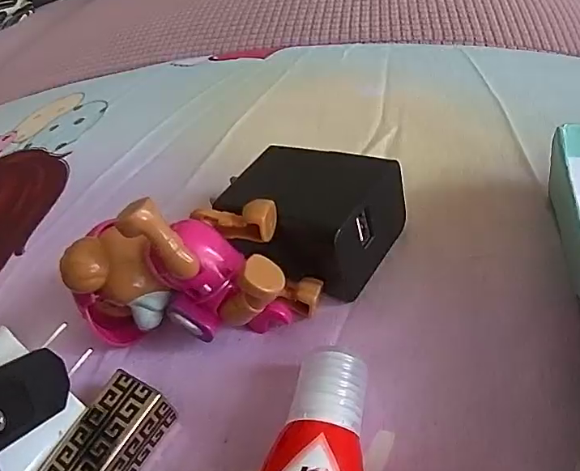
**Question:** In this image, which is closer: the surface at x=501, y=6 or the surface at x=206, y=286?
**Answer:** the surface at x=206, y=286

**Question:** What's the camera's distance to the surface at x=303, y=254?
**Answer:** 146mm

**Question:** how much deeper in the frame is the surface at x=232, y=154 than the surface at x=307, y=265
**Answer:** 75mm

